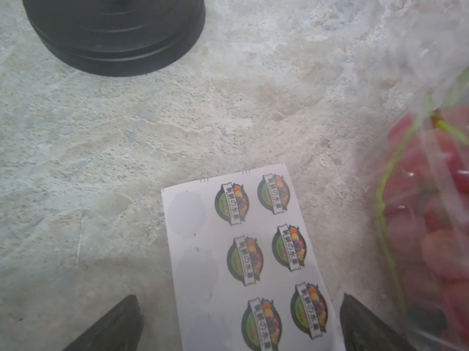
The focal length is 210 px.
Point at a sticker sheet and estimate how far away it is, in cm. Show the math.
Location: (254, 305)
Endpoints: (174, 289), (316, 261)
Apparent size = √((316 − 174)² + (289 − 261)²) = 145 px
Physical size ≈ 7.3 cm
Distance = focal length × physical size ÷ apparent size = 210 × 7.3 ÷ 145 = 10.6 cm
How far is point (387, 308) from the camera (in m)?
0.106
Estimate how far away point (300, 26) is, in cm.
16.3
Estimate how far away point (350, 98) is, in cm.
14.7
